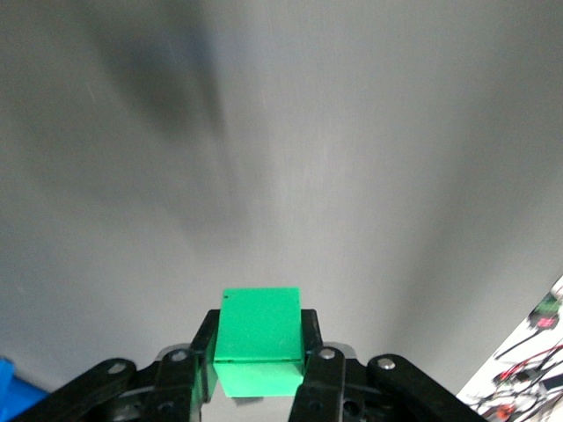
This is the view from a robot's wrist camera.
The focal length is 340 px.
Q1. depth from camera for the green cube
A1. approximately 12.9 centimetres

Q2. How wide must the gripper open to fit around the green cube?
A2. approximately 3.3 centimetres

